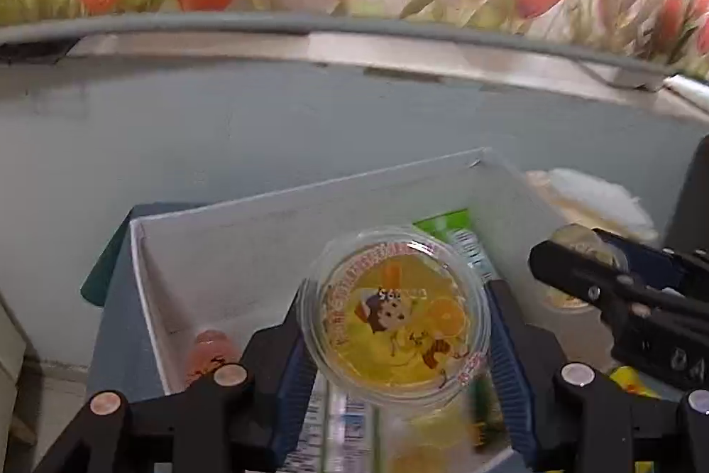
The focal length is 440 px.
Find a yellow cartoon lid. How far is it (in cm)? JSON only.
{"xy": [394, 319], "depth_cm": 10.2}
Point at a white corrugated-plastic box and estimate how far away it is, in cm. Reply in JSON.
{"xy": [228, 268], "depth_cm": 27.9}
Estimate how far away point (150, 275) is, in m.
0.240
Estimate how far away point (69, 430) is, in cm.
5.2
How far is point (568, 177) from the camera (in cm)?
37.5
